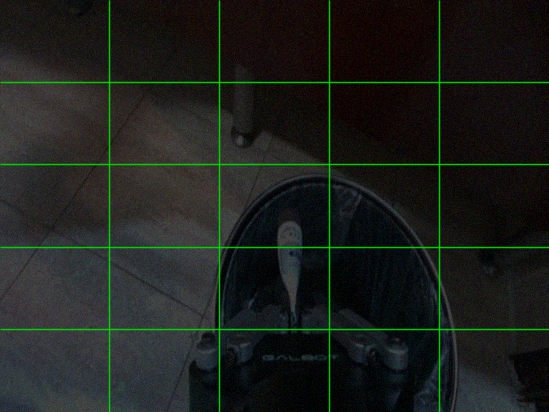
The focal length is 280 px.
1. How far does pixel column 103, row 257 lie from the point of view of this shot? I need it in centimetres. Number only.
50.0
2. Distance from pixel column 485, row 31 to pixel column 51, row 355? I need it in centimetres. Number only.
67.3
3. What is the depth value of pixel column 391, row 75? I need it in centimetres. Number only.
37.2
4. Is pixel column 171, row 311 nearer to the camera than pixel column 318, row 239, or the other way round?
pixel column 318, row 239
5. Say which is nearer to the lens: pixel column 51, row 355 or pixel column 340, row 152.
pixel column 51, row 355
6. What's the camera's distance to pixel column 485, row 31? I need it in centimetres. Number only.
30.2
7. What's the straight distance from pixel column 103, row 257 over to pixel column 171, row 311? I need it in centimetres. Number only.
14.6
